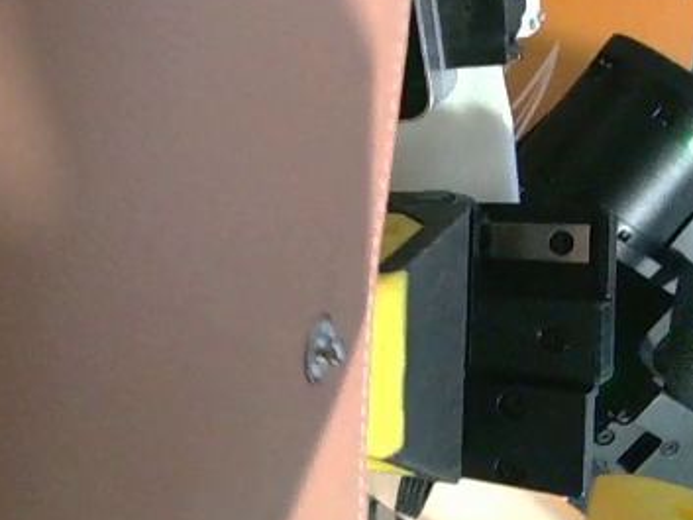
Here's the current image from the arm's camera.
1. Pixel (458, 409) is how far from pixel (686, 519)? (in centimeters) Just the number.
8
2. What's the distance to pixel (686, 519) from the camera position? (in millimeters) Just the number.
81
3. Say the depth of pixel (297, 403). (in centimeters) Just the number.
8
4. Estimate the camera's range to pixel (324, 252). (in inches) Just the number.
3
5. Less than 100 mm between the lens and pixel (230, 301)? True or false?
True.
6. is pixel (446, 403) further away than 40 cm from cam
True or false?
False.
